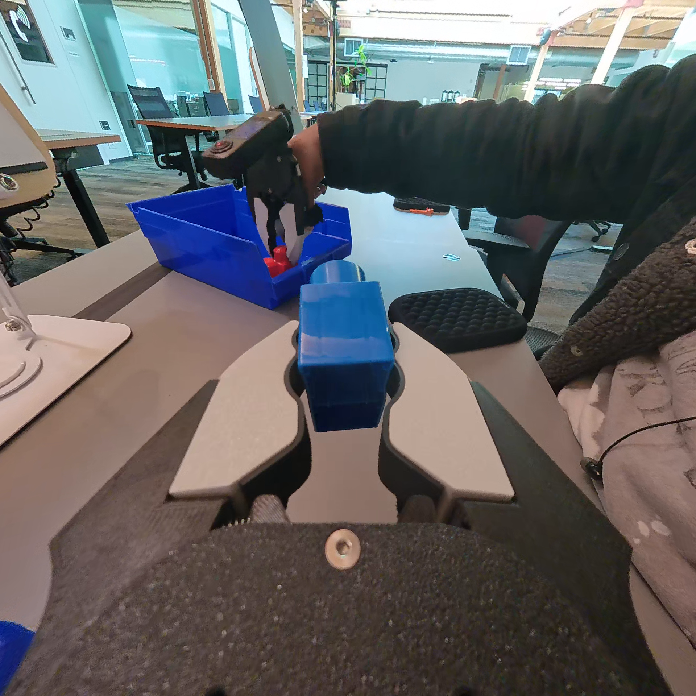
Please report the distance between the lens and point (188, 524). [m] ~0.056 m.
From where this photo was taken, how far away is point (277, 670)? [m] ~0.037 m.
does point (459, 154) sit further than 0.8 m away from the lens No.
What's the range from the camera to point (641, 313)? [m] ~0.252 m.
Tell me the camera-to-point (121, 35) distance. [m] ~4.316 m.
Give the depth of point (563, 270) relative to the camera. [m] ~2.388 m.
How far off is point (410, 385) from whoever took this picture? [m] ~0.091 m.
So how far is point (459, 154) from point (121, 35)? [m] ~6.854 m.
